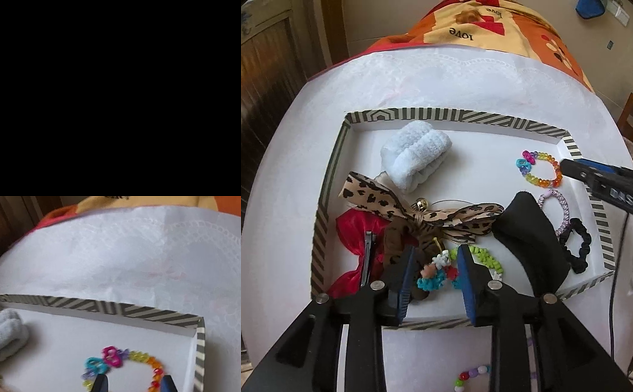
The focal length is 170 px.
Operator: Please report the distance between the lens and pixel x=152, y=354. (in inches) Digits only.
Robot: 6
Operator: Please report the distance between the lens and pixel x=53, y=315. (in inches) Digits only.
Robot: 9
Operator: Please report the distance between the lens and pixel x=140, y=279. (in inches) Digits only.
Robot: 9
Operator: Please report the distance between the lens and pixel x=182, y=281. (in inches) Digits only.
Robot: 8
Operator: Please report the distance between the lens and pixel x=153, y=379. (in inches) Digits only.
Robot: 6
